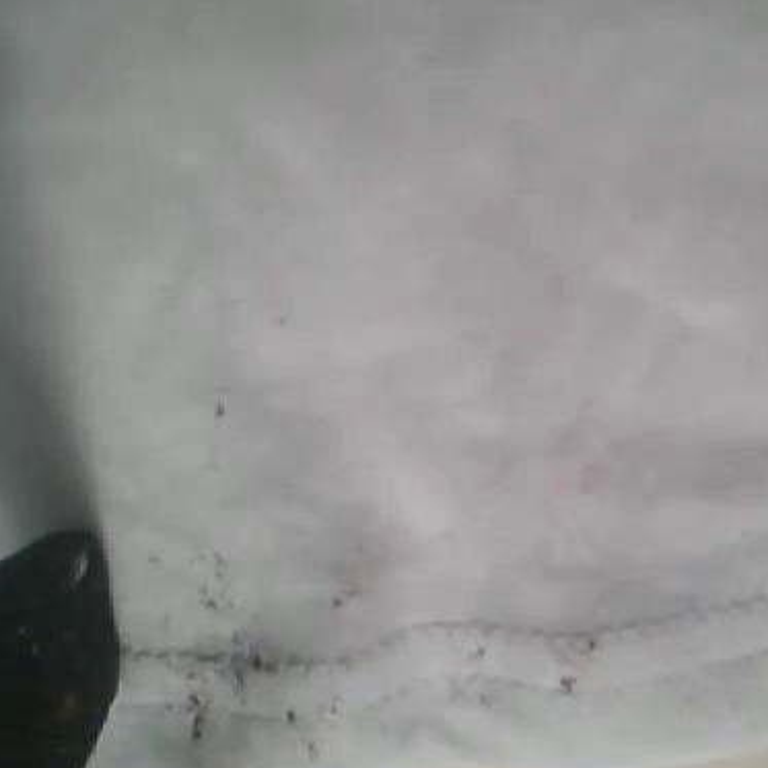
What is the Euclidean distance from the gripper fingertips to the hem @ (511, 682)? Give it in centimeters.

1.3

